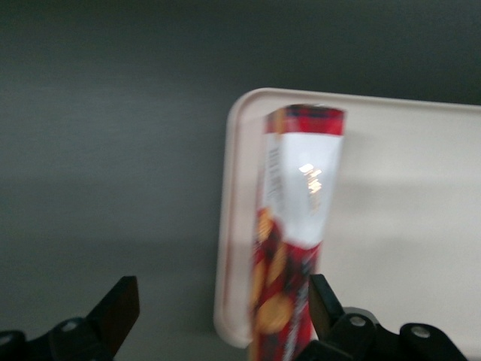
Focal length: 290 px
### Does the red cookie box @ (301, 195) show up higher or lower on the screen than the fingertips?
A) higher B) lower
A) higher

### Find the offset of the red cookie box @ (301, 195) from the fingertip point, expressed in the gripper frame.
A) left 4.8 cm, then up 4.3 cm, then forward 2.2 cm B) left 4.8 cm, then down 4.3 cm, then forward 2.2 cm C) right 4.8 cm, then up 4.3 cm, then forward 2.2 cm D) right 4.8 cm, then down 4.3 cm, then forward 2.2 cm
C) right 4.8 cm, then up 4.3 cm, then forward 2.2 cm

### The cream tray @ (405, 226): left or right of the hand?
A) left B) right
B) right

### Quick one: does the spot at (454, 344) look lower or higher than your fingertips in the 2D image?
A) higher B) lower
B) lower

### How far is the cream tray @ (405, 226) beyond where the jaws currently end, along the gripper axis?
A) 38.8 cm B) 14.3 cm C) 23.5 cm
B) 14.3 cm

